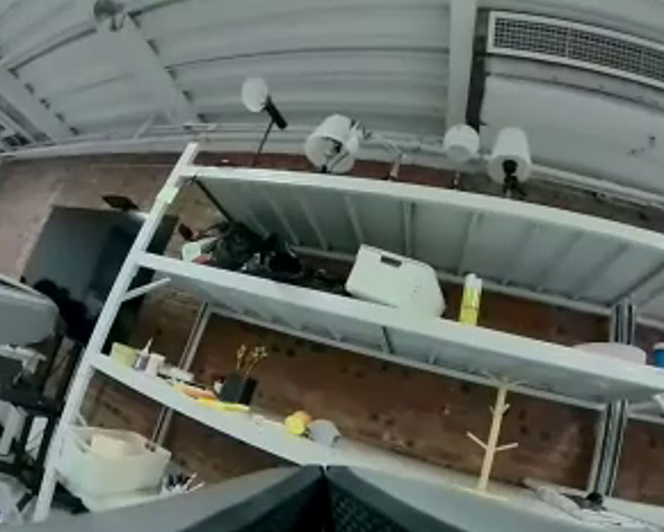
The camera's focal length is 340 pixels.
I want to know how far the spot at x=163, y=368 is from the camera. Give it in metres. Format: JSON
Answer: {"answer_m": 1.11}
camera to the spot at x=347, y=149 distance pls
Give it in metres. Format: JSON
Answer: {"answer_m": 1.22}
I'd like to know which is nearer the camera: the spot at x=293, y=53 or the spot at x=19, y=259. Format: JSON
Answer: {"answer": "spot at x=293, y=53"}
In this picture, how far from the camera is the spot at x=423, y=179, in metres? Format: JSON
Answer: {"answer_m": 1.88}
